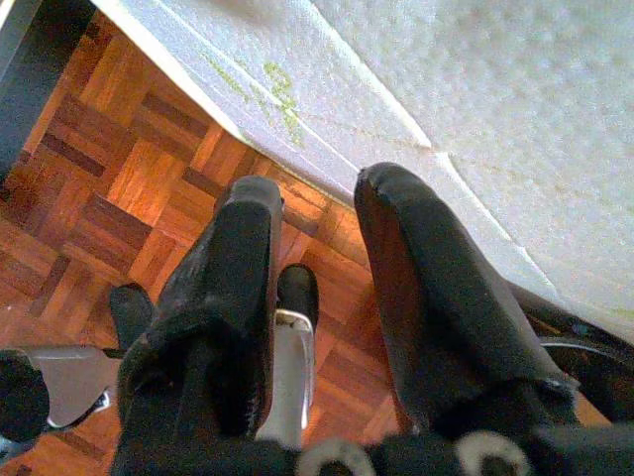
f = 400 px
**Question:** Camera-wise, the surface at [453, 56] or the surface at [268, 35], which is closer?
**Answer:** The surface at [453, 56]

**Question:** How far off is the surface at [368, 64] from whoever took this picture? Use cm.
**Answer:** About 13.6 cm

**Question:** What distance is the surface at [207, 124] from the camera at? Use cm.
**Answer:** About 71.9 cm

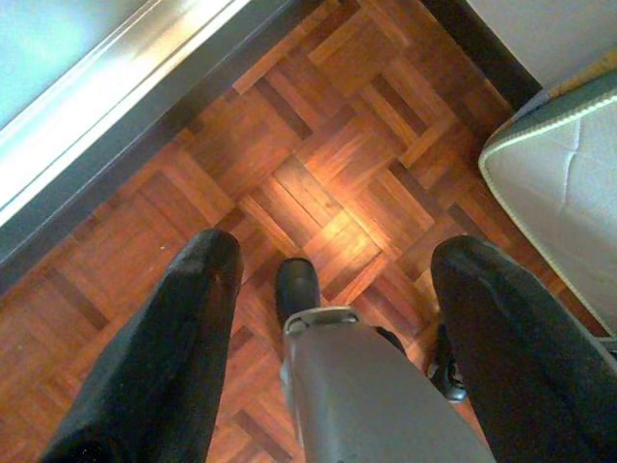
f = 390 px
**Question:** Camera-wise, the surface at [252, 434] or the surface at [214, 29], which is closer?
**Answer:** The surface at [214, 29]

**Question:** How far off is the surface at [509, 124] from whoever took this picture? Use cm.
**Answer:** About 57.8 cm

**Question:** What distance is the surface at [373, 248] from the camera at? Use cm.
**Answer:** About 66.9 cm

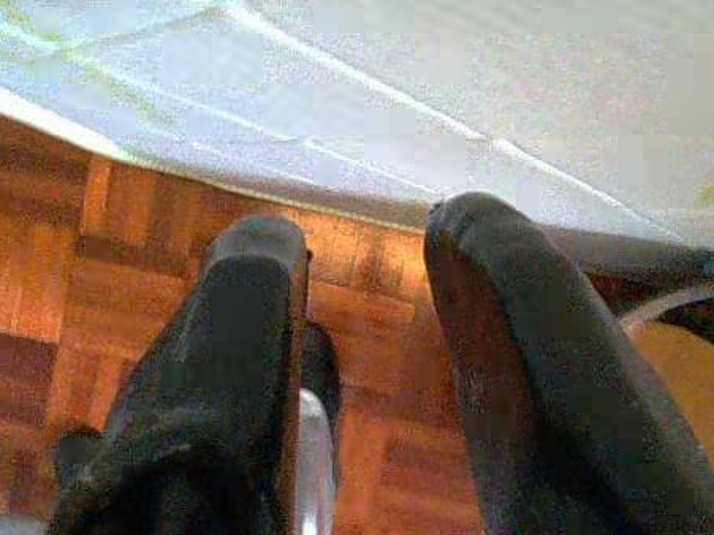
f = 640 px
**Question:** Camera-wise, the surface at [410, 481] or the surface at [624, 146], which is closer?
**Answer:** The surface at [624, 146]

**Question:** How far off is the surface at [420, 532] from whoever took this picture? Use cm.
**Answer:** About 71.3 cm

**Question:** What distance is the surface at [706, 57] from the camera at? Use cm.
**Answer:** About 12.8 cm

